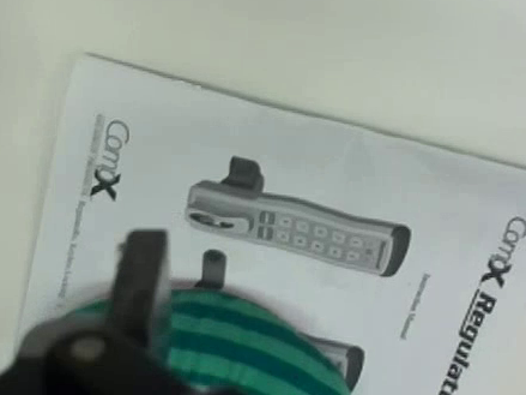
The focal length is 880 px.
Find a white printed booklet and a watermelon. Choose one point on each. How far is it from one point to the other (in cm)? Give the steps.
White printed booklet: pixel (470, 193), depth: about 36.9 cm
Watermelon: pixel (254, 349), depth: about 35.8 cm
Difference across the image: about 11.0 cm
Depth difference = 36.9 - 35.8 = 1.1 cm
Straight-line distance = sqrt(difference across the image^2 + depth difference^2) = sqrt(11.0^2 + 1.1^2) = 11.1 cm
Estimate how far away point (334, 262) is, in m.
0.386
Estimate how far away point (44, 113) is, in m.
0.370
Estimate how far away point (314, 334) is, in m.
0.400
